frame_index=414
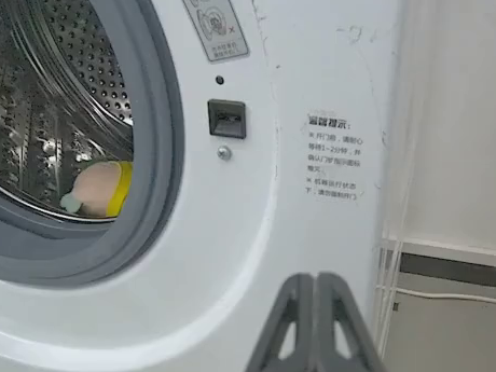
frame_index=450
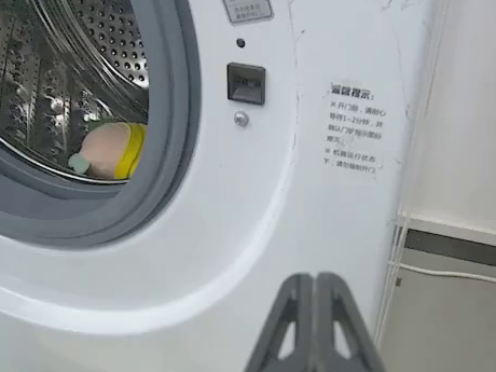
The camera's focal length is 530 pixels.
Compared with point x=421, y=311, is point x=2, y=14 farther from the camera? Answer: No.
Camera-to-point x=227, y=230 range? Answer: 14.7 inches.
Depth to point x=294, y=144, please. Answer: 11.8 inches.
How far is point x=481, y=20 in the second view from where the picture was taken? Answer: 28.5 inches.
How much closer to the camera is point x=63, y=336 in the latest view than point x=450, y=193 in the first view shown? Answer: 13.6 inches.
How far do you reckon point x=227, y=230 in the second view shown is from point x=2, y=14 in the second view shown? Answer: 16.4 inches.
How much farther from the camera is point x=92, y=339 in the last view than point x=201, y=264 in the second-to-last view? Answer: 3.5 inches.
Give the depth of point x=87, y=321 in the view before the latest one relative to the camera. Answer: 18.1 inches.
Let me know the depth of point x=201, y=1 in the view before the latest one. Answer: 11.7 inches.
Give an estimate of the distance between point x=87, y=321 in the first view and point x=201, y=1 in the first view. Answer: 11.5 inches.
